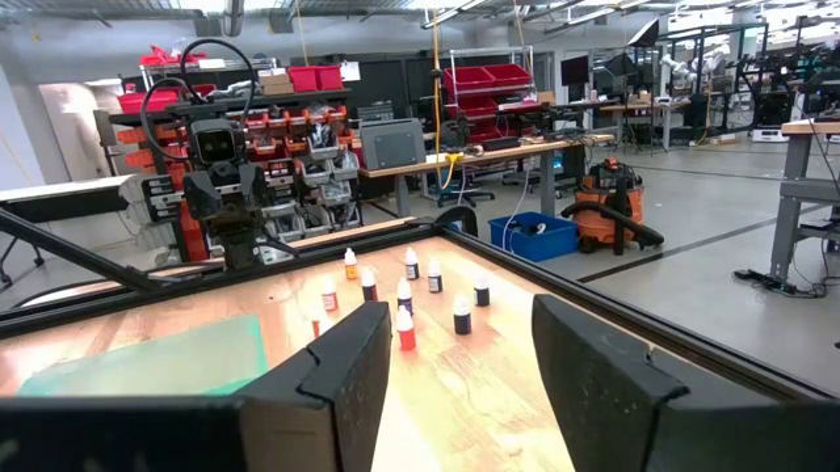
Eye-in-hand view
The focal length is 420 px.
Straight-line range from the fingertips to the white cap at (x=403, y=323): 35.1 centimetres.
